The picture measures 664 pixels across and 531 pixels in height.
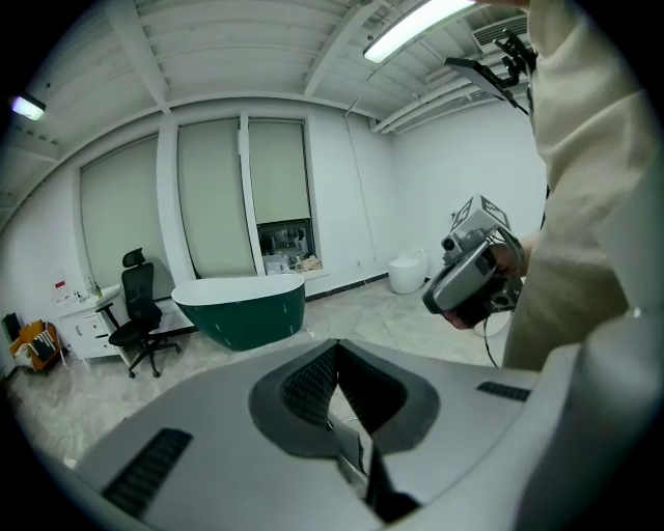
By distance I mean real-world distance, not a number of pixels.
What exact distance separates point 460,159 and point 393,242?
1648mm

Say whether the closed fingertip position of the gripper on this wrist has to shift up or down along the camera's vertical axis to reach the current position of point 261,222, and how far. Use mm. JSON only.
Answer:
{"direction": "up", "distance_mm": 593}

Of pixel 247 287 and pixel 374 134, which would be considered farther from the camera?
pixel 374 134

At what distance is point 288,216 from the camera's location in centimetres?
201.9

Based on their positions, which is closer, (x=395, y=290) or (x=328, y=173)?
(x=328, y=173)

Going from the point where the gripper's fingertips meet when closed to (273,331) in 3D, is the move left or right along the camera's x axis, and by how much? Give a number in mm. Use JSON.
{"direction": "left", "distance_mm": 590}

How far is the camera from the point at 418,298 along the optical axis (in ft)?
6.44

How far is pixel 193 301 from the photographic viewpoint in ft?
3.41

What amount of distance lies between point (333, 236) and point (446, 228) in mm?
1616

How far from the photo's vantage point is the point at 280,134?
1.68 metres

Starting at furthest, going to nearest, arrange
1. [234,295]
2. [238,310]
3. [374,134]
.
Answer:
[374,134]
[234,295]
[238,310]

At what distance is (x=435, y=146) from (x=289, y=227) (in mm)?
2383

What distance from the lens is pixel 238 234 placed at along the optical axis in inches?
68.15

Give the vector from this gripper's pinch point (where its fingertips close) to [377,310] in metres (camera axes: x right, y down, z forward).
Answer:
(0.501, 0.510, 1.712)

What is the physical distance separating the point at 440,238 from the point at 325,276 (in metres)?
1.78

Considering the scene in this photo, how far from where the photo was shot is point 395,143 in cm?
220.8

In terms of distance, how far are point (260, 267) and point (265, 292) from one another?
0.37m

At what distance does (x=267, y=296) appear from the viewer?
1.22m

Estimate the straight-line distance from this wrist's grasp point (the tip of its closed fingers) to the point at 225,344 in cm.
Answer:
164.0

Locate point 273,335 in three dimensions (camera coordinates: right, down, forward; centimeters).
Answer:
(-59.2, 68.6, 137.1)

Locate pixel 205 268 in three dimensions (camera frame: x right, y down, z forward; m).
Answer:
(-1.614, 0.048, 1.635)

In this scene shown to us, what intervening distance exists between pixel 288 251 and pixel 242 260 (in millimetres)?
637

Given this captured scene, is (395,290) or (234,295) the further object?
(395,290)

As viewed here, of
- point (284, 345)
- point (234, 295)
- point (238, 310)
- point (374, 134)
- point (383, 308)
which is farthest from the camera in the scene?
point (374, 134)

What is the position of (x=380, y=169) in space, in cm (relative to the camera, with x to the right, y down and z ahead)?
(73.4, -154.4, 227.2)

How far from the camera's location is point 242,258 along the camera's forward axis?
5.944 ft

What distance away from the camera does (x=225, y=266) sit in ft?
5.72
